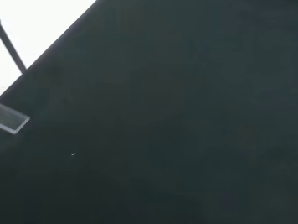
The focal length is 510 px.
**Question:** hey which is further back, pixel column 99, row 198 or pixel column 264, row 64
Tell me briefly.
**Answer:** pixel column 264, row 64

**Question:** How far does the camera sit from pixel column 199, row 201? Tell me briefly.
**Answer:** About 36.3 centimeters from the camera.

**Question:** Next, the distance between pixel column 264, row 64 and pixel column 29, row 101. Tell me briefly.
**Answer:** About 20.6 centimeters.

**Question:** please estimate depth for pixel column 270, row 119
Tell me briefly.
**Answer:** 40.1 centimeters, roughly.

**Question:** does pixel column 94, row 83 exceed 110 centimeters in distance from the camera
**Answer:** nope

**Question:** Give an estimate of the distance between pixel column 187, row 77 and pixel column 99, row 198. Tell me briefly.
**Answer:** Looks like 13.4 centimeters.

